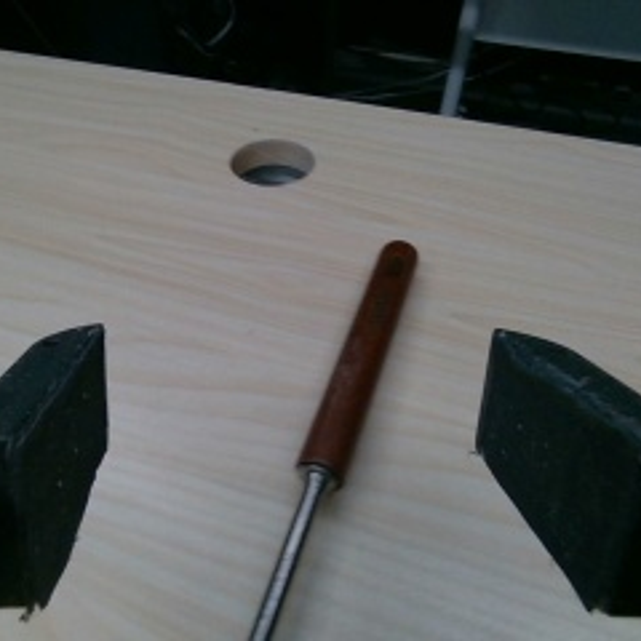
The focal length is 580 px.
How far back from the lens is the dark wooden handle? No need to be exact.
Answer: Around 19 cm
